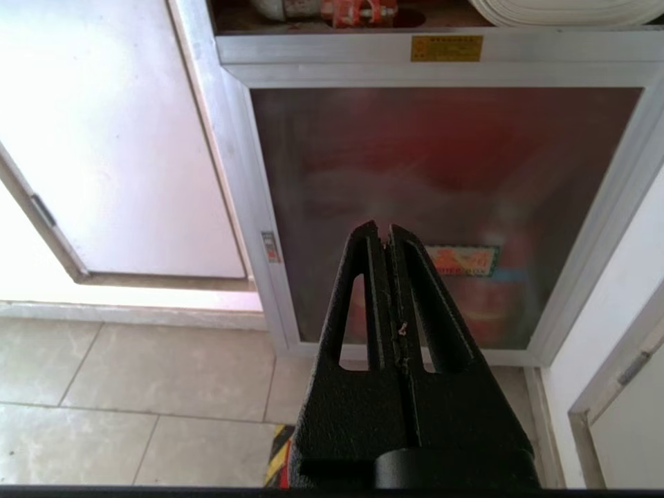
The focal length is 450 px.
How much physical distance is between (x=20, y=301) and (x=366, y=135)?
1312mm

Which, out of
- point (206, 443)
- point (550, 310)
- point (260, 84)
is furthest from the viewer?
point (206, 443)

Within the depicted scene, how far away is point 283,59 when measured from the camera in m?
0.608

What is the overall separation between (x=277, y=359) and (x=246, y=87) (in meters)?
0.863

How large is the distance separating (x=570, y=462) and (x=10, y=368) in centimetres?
151.2

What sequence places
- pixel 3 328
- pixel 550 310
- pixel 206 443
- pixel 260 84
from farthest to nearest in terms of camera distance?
pixel 3 328 → pixel 206 443 → pixel 550 310 → pixel 260 84

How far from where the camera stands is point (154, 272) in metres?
1.309

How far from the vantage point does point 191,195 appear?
3.548 ft

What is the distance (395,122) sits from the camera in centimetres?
65.9

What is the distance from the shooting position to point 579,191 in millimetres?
715

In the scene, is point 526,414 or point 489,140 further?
point 526,414

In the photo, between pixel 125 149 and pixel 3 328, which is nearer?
pixel 125 149

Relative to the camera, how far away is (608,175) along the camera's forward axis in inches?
26.98

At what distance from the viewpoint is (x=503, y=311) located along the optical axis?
950mm

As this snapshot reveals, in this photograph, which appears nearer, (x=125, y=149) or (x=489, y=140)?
(x=489, y=140)

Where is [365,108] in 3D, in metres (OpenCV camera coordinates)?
(0.048, -0.203, 0.647)

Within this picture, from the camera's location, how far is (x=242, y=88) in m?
0.643

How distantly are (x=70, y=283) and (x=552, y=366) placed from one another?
1.328m

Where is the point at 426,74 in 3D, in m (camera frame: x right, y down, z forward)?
(0.126, -0.235, 0.600)

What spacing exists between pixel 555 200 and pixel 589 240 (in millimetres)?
110

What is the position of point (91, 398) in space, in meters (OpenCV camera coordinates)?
(-0.672, 0.416, 1.268)

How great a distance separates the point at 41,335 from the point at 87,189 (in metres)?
0.611

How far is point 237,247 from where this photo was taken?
1.200m
